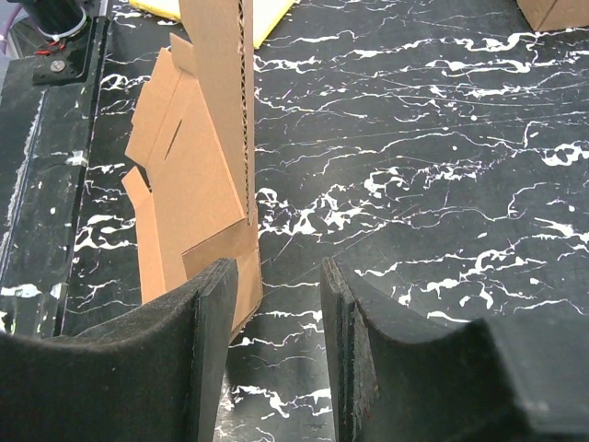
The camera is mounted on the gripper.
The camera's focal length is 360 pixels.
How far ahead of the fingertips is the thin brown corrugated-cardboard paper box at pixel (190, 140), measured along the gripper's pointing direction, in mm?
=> Around 162 millimeters to go.
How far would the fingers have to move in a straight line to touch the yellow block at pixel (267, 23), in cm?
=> About 42.7 centimeters straight-line.
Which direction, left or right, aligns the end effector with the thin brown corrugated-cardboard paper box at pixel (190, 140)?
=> Looks like left.
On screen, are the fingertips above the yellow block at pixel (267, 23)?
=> No.
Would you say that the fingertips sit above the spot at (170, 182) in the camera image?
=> No.
